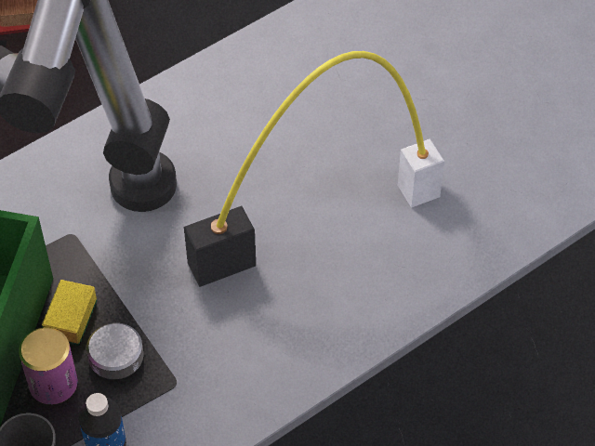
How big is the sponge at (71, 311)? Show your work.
True span ≈ 6.3 cm
Edge pixels: (51, 303), (89, 318)
Apparent span = √((89 − 51)² + (318 − 303)²) = 41 px
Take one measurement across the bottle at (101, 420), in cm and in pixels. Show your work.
True span ≈ 5.9 cm
Edge pixels: (79, 425), (120, 417)
Apparent span = √((120 − 79)² + (425 − 417)²) = 42 px
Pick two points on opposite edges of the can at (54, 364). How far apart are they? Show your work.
True span ≈ 7.3 cm
Edge pixels: (24, 372), (73, 360)
Apparent span = √((73 − 24)² + (372 − 360)²) = 50 px
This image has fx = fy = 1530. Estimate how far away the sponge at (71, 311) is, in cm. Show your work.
Distance = focal length × true span ÷ apparent span = 1530 × 6.3 ÷ 41 = 235.1 cm
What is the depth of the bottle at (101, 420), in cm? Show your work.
Distance = focal length × true span ÷ apparent span = 1530 × 5.9 ÷ 42 = 214.9 cm
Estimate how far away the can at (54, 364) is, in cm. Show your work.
Distance = focal length × true span ÷ apparent span = 1530 × 7.3 ÷ 50 = 223.4 cm
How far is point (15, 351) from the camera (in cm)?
230.0
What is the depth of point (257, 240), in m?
2.486
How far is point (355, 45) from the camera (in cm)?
273.2
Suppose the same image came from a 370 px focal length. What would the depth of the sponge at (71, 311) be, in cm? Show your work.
Distance = focal length × true span ÷ apparent span = 370 × 6.3 ÷ 41 = 56.9 cm
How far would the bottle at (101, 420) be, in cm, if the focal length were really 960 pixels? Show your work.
Distance = focal length × true span ÷ apparent span = 960 × 5.9 ÷ 42 = 134.9 cm
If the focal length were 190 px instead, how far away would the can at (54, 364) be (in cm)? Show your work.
Distance = focal length × true span ÷ apparent span = 190 × 7.3 ÷ 50 = 27.7 cm
